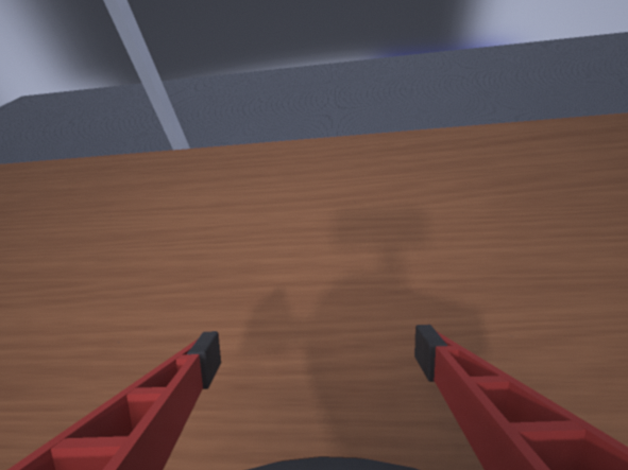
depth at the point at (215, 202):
13.9 inches.
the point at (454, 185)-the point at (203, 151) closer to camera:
The point at (454, 185).
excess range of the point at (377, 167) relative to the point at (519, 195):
2.6 inches.
